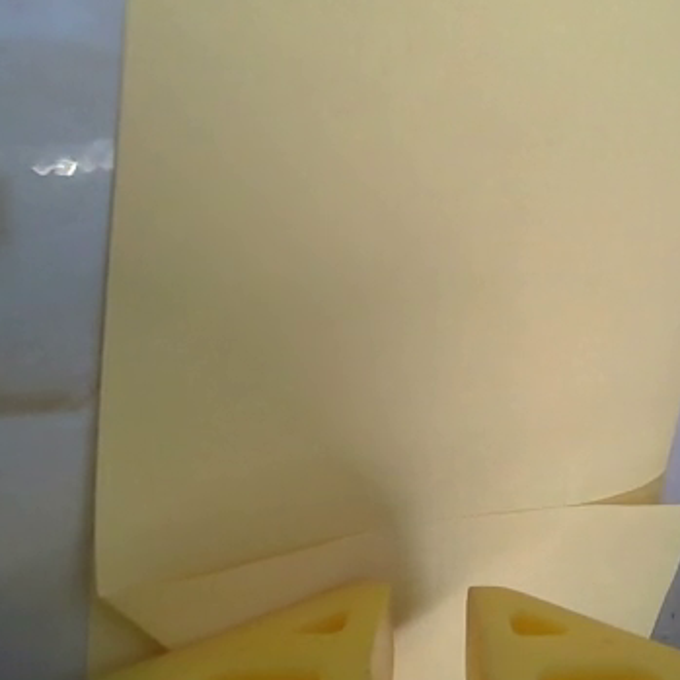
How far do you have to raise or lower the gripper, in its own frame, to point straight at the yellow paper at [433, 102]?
Up by 5.9 cm
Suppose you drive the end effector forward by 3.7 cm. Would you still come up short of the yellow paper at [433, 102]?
No
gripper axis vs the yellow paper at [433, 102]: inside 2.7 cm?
No
